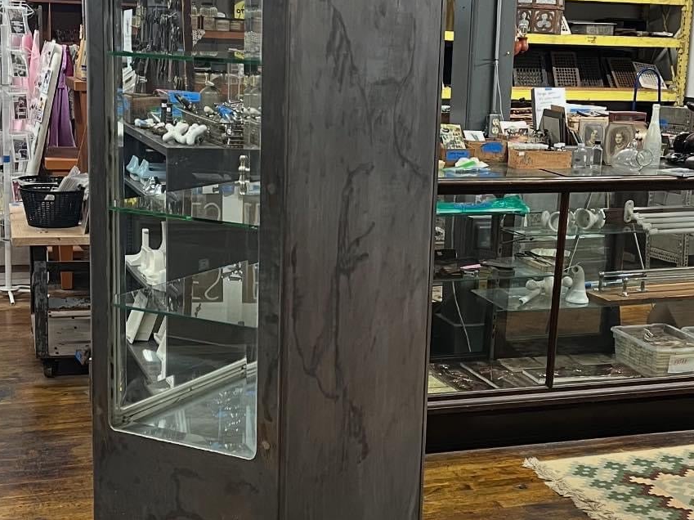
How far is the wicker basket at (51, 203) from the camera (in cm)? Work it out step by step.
Edge pixels: (18, 192), (84, 192)
Physical span ≈ 30.8 cm
Apparent span = 84 - 18 = 66 px
Focal length ≈ 1130 px
Distance = focal length · physical span / apparent span = 1130 · 30.8 / 66 = 527.3 cm
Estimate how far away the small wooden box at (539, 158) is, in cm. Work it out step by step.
Edge pixels: (507, 156), (572, 160)
Physical span ≈ 25.9 cm
Apparent span = √((572 - 507)² + (160 - 156)²) = 65 px
Distance = focal length · physical span / apparent span = 1130 · 25.9 / 65 = 450.3 cm
